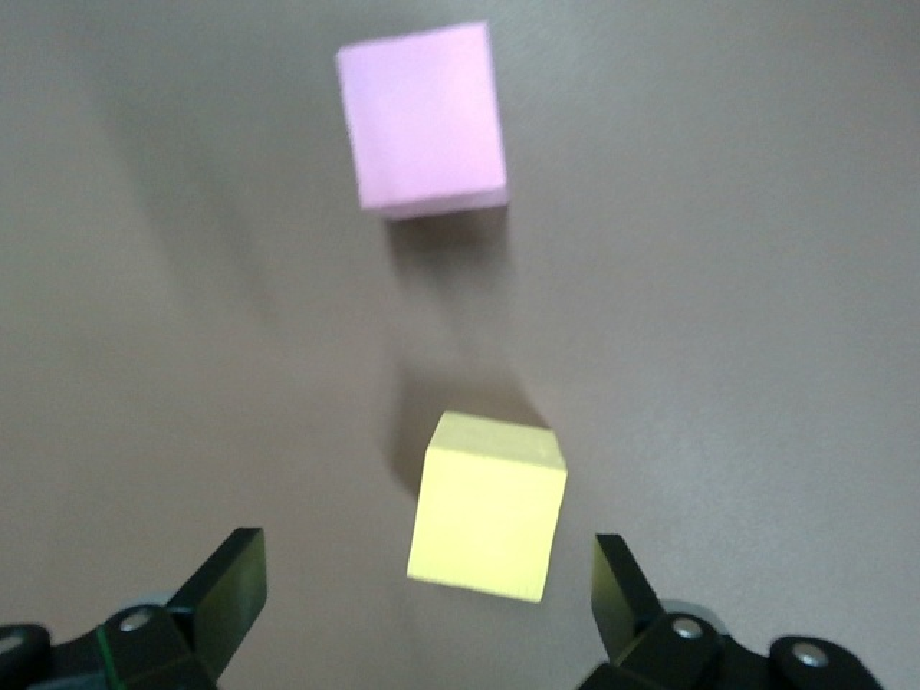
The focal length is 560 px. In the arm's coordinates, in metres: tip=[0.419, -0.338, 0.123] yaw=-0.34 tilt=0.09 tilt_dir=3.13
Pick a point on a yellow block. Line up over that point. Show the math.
Yellow block: at (493, 477)
Going straight down, the gripper lands at: (453, 482)
Gap right in the image ≈ 0.017 m
Gap up in the image ≈ 0.002 m
Image right, in the arm's axes = (cos(yaw), sin(yaw)) = (cos(-0.34), sin(-0.34)) = (0.943, -0.333)
Image up, in the arm's axes = (-sin(yaw), cos(yaw)) = (0.333, 0.943)
Move = gap right × image right + gap up × image up = 0.017 × (0.943, -0.333) + 0.002 × (0.333, 0.943) = (0.017, -0.004) m
Target = tip + move = (0.419, -0.338) + (0.017, -0.004) = (0.436, -0.342) m
Length of the move = √(0.017² + (-0.004)²) = 0.017 m
Already lined up (within 0.02 m)? 0.017 < 0.02, so yes
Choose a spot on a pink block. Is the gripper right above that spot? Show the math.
Pink block: at (420, 101)
Going straight down, the gripper lands at: (453, 482)
Gap right in the image ≈ -0.009 m
Gap up in the image ≈ 0.153 m
Image right, in the arm's axes = (cos(yaw), sin(yaw)) = (cos(-0.34), sin(-0.34)) = (0.943, -0.333)
Image up, in the arm's axes = (-sin(yaw), cos(yaw)) = (0.333, 0.943)
Move = gap right × image right + gap up × image up = -0.009 × (0.943, -0.333) + 0.153 × (0.333, 0.943) = (0.042, 0.147) m
Target = tip + move = (0.419, -0.338) + (0.042, 0.147) = (0.461, -0.191) m
Length of the move = √(0.042² + 0.147²) = 0.153 m
Lined up (within 0.02 m)? 0.153 ≥ 0.02, so no
